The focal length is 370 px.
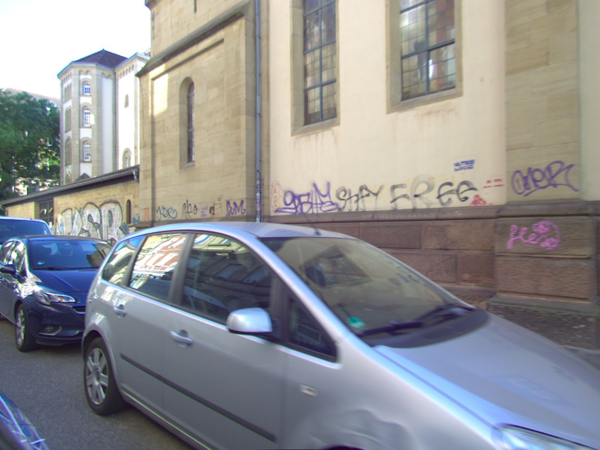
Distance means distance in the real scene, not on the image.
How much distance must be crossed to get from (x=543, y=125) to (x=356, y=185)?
3234 mm

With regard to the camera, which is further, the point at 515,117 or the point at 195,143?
the point at 195,143

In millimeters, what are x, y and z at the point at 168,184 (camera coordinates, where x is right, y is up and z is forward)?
(-3942, 1168, 11212)

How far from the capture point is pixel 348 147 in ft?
24.3

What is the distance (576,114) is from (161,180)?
10280mm

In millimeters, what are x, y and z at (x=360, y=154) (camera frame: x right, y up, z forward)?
(1174, 1320, 7184)

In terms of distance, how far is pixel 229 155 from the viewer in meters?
9.06

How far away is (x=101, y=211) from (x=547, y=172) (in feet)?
50.2

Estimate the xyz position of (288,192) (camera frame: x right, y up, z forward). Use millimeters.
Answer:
(-265, 720, 8467)

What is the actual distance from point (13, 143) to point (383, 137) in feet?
89.5

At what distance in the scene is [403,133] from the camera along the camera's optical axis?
664 centimetres

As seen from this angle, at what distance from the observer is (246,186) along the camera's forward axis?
343 inches

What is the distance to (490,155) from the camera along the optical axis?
5.64m

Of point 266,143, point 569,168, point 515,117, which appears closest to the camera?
point 569,168

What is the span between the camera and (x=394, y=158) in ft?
22.1

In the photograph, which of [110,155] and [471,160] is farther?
[110,155]

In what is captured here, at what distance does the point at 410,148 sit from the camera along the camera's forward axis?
6520 millimetres

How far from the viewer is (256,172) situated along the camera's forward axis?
29.1 ft

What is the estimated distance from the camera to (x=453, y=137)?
6.05 meters

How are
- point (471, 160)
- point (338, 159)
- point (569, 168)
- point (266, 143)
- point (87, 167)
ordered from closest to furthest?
1. point (569, 168)
2. point (471, 160)
3. point (338, 159)
4. point (266, 143)
5. point (87, 167)

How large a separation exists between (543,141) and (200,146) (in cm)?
791

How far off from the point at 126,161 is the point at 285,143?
2645cm

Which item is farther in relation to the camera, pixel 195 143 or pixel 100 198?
pixel 100 198
